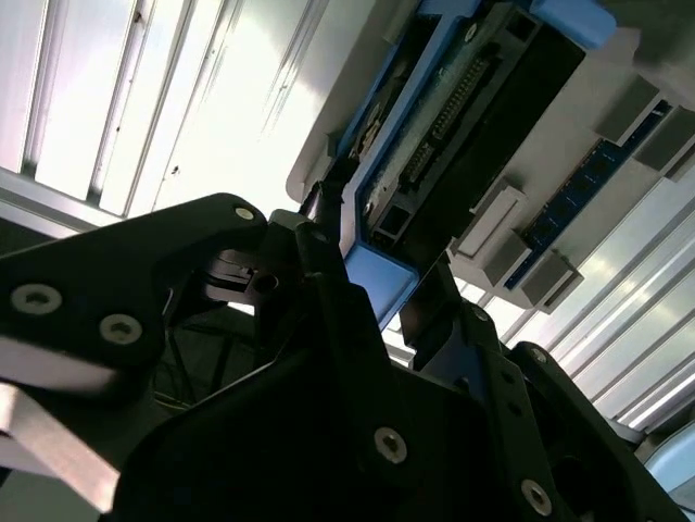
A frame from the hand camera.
excess range of the spot at (546, 185) relative to the spot at (108, 328):
21.2 centimetres.
the spot at (546, 185) → the spot at (214, 450) length:
27.0 centimetres.
the spot at (648, 231) distance from lens:
30.3 centimetres.
the spot at (691, 263) or the spot at (214, 450) farther away:
The spot at (691, 263).
estimated 3D distance, the spot at (108, 328) to the spot at (691, 263):
38.9 centimetres.
depth order the spot at (48, 470) vs the spot at (229, 228) - farther:
The spot at (229, 228).
est. distance the spot at (648, 231) to the spot at (48, 470):
35.8 centimetres.
